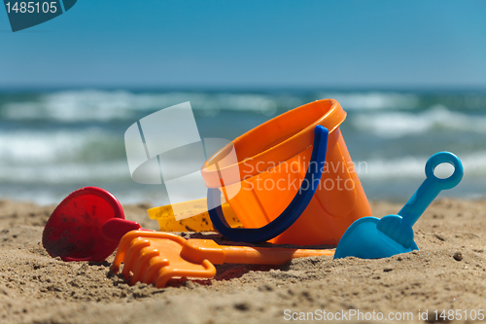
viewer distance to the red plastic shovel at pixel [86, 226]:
64.2 cm.
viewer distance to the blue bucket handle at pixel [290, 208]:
60.1 cm.
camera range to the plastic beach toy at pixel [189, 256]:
55.2 cm.
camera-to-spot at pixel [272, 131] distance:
71.7 cm.
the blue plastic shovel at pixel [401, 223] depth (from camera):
58.1 cm.
